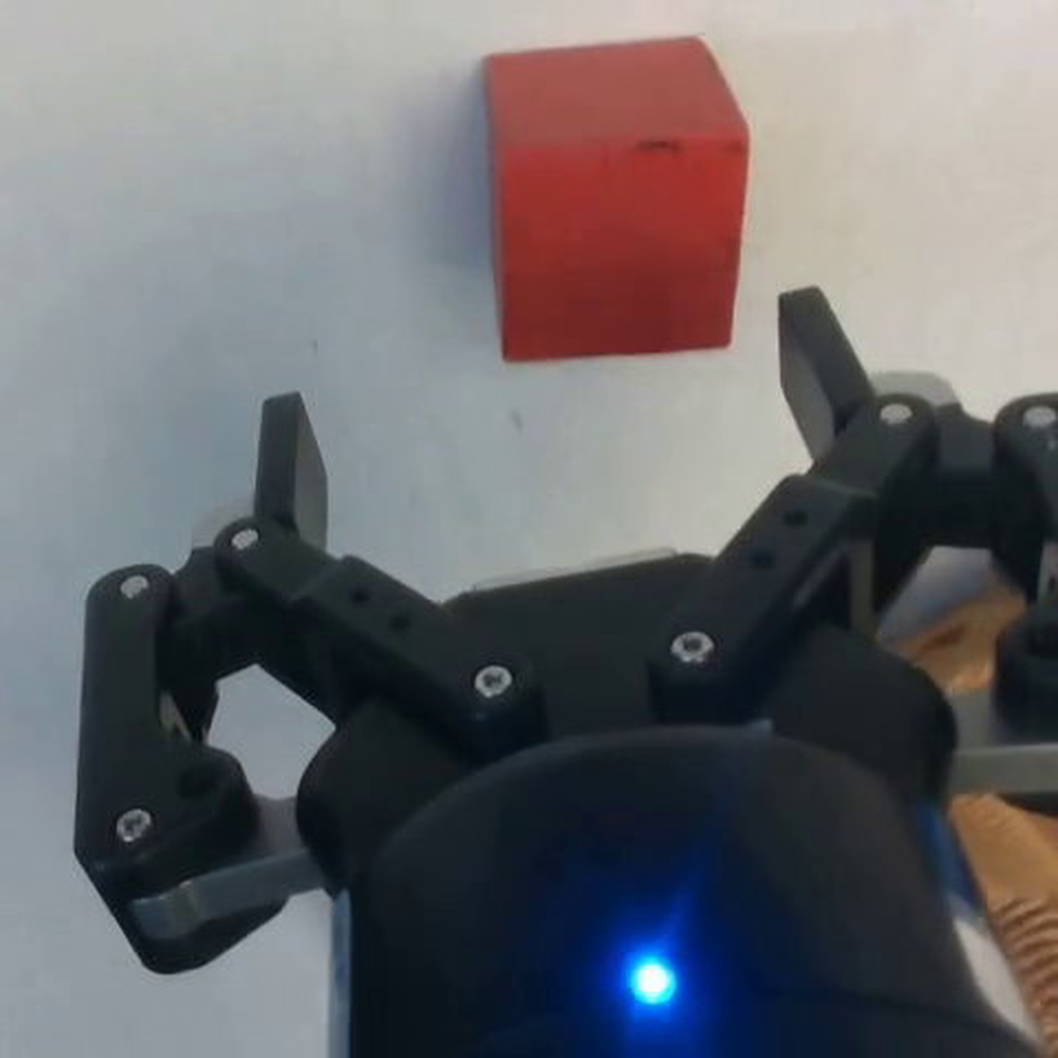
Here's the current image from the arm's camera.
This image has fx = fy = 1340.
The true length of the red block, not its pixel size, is 0.069m.
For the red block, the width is 0.048m.
